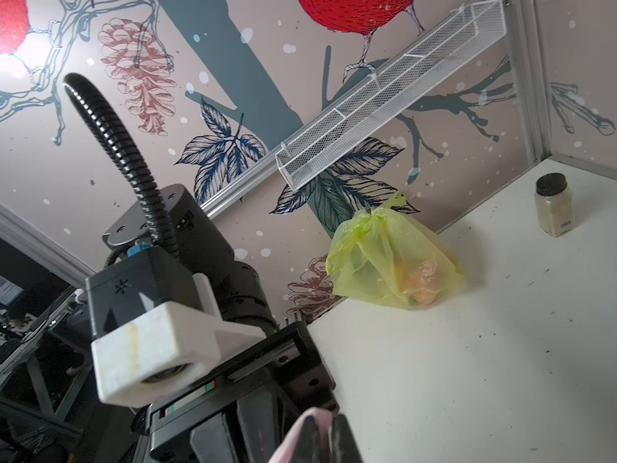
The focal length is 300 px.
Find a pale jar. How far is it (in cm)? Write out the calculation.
Pixel: (552, 207)
Edge pixels: (550, 173), (558, 236)
Apparent size = sqrt((558 - 550)^2 + (236 - 173)^2) = 64 px
Real size: about 11.3 cm
Depth = focal length * real size / apparent size = 300 * 11.3 / 64 = 53.0 cm
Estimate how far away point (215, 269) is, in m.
0.209
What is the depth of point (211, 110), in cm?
56.8
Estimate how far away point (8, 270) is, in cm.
68.5
